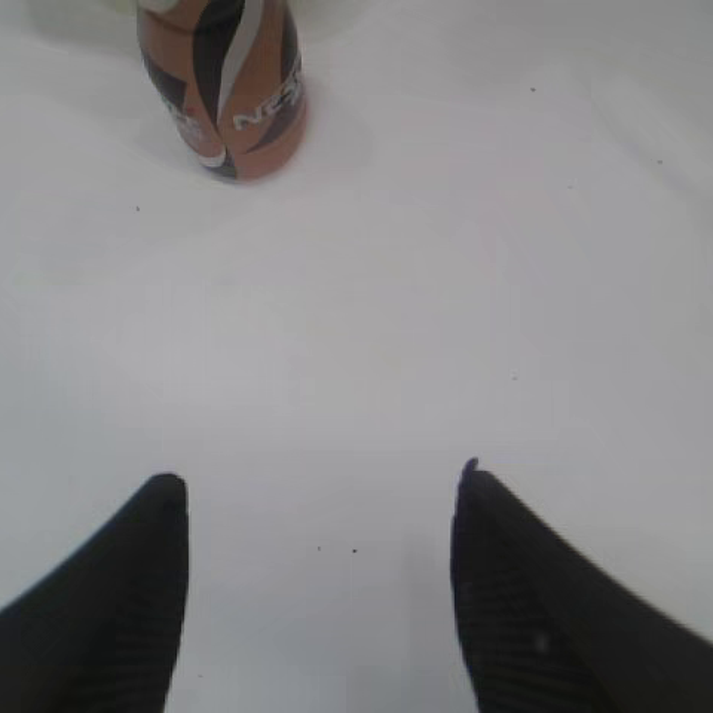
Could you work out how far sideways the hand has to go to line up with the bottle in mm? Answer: Left 31 millimetres.
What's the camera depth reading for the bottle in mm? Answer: 241 millimetres.
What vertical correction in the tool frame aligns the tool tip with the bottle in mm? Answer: Up 70 millimetres.
